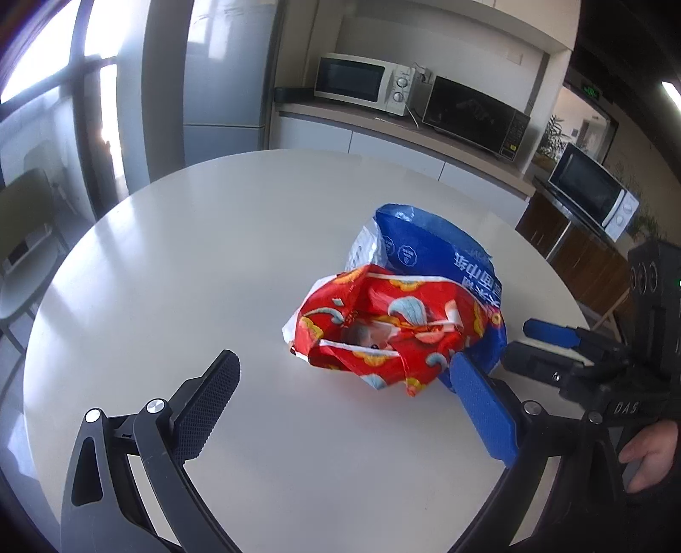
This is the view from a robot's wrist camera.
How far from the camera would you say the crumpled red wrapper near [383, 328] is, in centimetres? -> Estimated at 15.8 cm.
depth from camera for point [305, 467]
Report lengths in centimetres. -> It's about 13.2 cm away.
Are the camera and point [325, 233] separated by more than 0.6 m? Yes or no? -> no
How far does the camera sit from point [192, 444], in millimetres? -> Close to 62 mm.
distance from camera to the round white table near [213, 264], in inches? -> Maybe 9.3 in.
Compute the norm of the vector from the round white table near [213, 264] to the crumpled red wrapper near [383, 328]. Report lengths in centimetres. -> That's roughly 17.9 cm.
